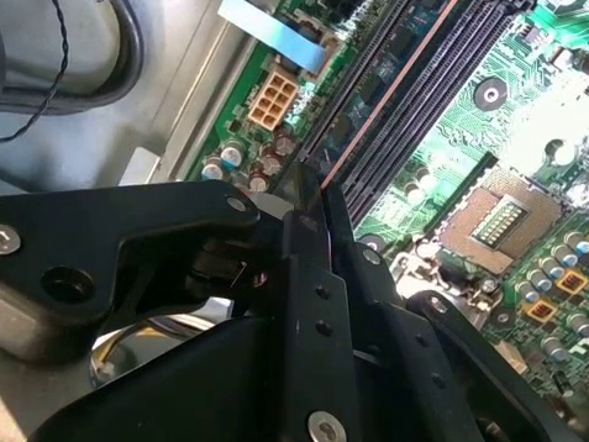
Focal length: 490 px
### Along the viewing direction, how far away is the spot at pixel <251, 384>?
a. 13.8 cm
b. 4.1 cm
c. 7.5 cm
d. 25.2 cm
c.

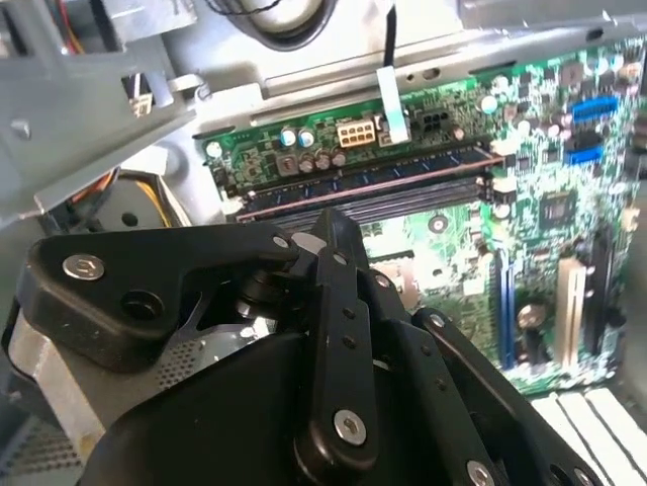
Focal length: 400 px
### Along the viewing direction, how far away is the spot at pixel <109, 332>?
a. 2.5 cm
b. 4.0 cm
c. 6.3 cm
c.

